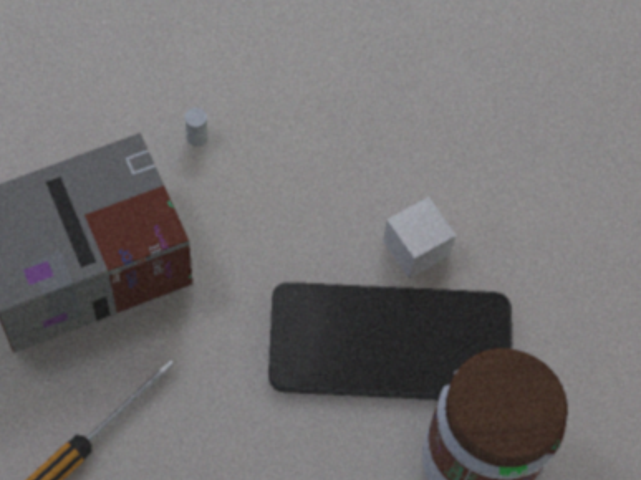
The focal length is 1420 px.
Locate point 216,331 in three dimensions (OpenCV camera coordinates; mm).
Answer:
(-66, 58, 894)

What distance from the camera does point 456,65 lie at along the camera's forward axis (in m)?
0.988

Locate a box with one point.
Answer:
(77, 242)

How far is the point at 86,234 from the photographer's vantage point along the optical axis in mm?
846

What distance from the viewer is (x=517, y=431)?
76.4cm

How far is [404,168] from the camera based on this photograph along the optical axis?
0.952m

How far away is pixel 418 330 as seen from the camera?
0.892 meters

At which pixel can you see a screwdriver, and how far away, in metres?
(63,462), 0.836 metres

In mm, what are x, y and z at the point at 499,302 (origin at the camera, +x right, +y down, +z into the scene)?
(112, 39, 904)

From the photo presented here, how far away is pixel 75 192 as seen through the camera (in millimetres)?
858

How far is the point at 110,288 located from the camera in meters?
0.859

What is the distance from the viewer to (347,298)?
0.899 meters
